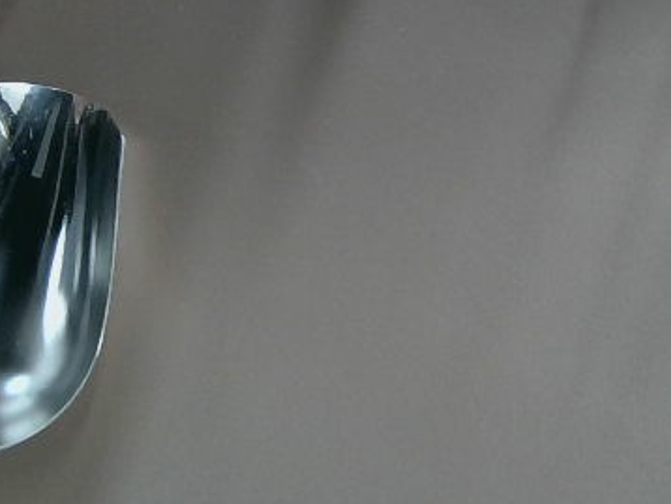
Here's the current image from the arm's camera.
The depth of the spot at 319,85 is 36.9 centimetres.
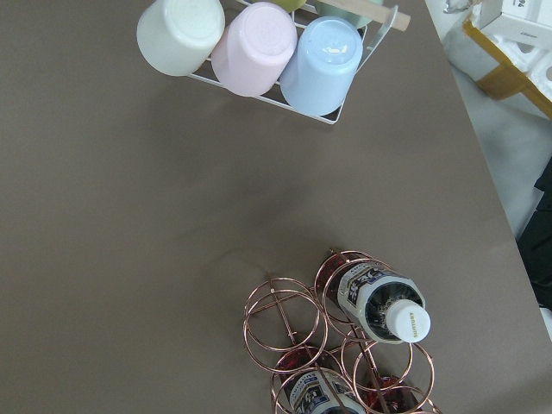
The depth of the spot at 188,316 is 51.0 centimetres.
